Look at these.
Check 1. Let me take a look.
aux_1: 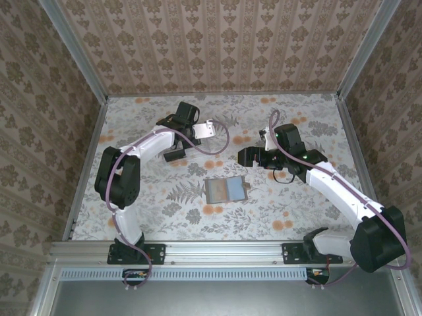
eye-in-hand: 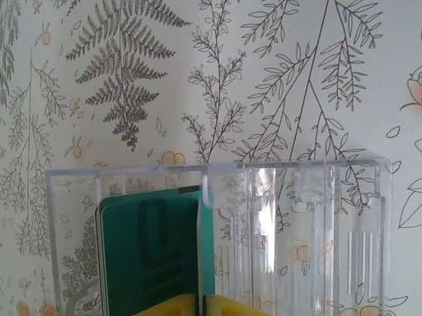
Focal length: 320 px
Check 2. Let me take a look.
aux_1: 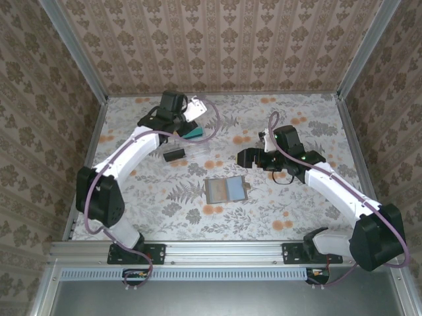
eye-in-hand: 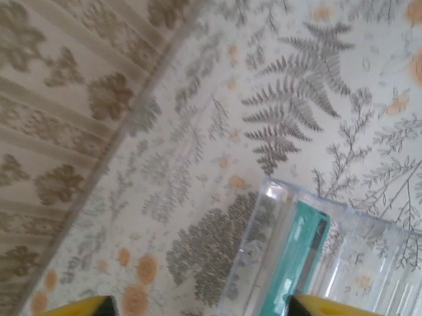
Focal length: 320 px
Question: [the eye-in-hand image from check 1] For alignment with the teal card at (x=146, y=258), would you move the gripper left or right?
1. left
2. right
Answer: 1

